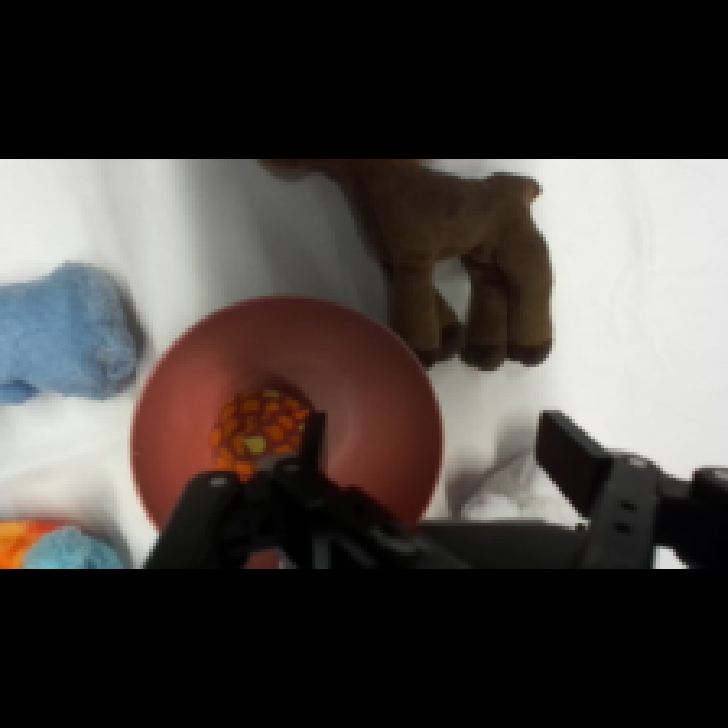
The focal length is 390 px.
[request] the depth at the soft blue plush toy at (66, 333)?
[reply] about 0.211m
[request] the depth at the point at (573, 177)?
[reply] about 0.282m
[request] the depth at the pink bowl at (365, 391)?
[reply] about 0.279m
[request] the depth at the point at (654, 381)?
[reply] about 0.311m
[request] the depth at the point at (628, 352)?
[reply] about 0.305m
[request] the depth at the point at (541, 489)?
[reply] about 0.259m
